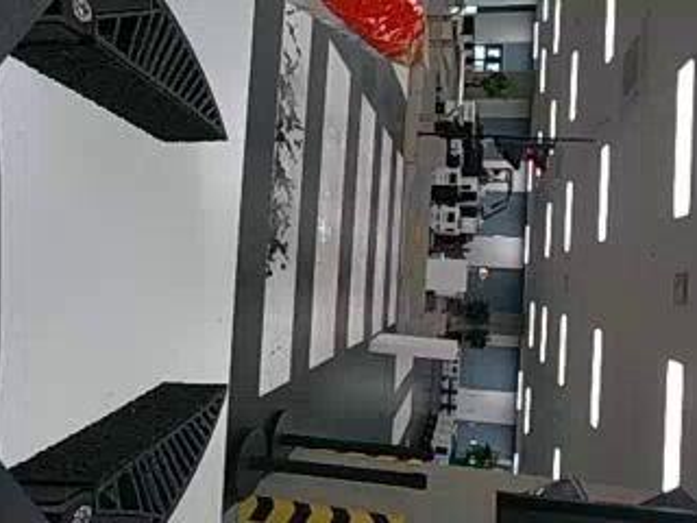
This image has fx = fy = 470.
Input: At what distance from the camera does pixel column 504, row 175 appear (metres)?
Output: 12.09 m
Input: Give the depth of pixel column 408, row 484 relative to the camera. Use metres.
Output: 2.12 m
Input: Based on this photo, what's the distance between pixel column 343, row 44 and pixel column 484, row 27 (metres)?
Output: 10.61 m
